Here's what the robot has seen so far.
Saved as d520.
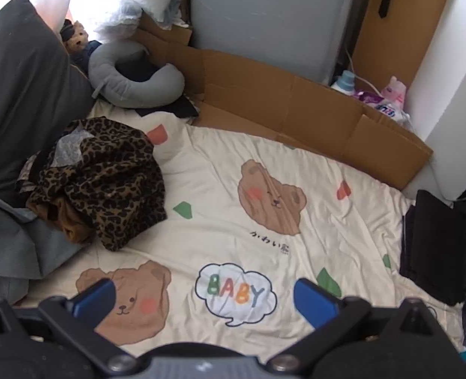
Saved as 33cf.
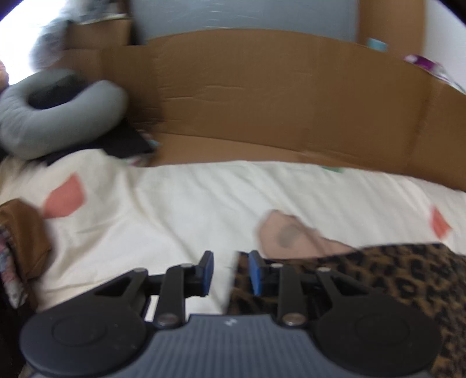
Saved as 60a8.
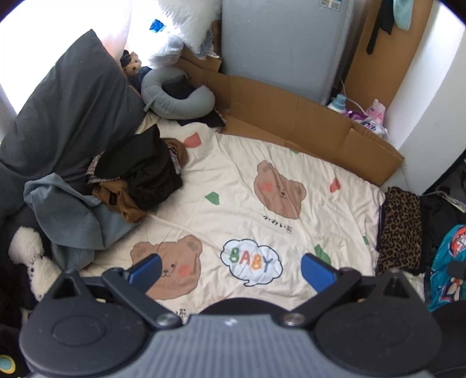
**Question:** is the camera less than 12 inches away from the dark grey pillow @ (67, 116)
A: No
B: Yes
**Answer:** A

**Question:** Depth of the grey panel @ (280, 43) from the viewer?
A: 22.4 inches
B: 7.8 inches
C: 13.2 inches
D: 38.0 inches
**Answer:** A

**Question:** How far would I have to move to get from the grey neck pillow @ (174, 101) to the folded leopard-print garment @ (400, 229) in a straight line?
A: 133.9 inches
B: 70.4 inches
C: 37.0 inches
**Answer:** C

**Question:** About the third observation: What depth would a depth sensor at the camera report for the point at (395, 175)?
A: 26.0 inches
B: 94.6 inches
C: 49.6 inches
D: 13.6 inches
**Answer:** A

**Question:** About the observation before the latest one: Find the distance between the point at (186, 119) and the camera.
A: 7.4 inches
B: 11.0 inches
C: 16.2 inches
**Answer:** C

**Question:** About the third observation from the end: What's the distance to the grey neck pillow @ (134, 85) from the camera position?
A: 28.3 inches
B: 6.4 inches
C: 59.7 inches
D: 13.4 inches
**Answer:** A

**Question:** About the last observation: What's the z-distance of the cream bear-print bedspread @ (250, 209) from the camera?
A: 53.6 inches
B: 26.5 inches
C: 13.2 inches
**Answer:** B

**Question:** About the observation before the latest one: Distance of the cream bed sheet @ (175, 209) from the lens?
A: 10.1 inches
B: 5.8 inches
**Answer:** A

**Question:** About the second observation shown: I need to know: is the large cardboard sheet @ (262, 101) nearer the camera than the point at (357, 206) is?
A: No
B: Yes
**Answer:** A

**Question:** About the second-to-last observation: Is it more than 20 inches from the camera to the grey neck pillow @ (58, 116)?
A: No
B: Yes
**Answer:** A

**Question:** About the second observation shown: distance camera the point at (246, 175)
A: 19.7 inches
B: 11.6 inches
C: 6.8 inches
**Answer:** B

